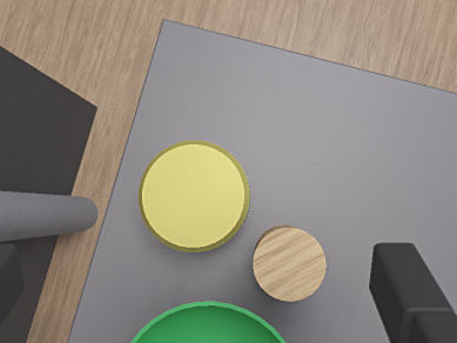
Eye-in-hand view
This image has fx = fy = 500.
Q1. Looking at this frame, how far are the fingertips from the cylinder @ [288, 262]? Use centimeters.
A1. approx. 21.7 cm

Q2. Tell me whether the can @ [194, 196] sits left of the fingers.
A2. yes

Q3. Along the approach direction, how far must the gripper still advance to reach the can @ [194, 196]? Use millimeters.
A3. approx. 228 mm

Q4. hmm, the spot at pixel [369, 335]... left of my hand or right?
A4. right

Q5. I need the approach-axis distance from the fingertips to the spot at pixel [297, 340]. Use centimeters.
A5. approx. 20.4 cm

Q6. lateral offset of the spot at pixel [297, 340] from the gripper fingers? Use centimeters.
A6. right 5.7 cm

